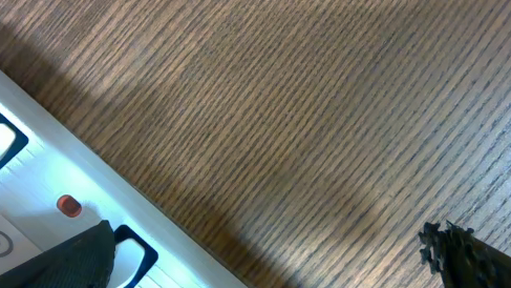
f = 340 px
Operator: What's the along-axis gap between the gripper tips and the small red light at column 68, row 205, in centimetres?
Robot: 1.0 cm
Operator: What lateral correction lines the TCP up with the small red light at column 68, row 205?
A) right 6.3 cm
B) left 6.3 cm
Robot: B
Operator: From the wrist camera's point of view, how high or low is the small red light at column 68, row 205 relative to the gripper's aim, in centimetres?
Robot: Up 0.5 cm
